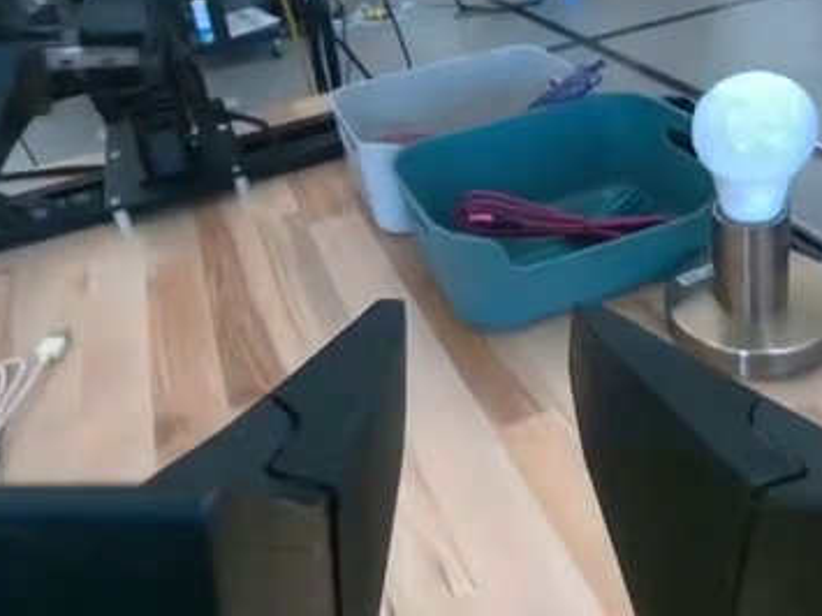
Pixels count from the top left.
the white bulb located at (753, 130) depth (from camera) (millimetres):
361
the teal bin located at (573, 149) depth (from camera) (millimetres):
567
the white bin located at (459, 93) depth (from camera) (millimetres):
675
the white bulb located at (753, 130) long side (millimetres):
78
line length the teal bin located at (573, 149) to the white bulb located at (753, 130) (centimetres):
21.1
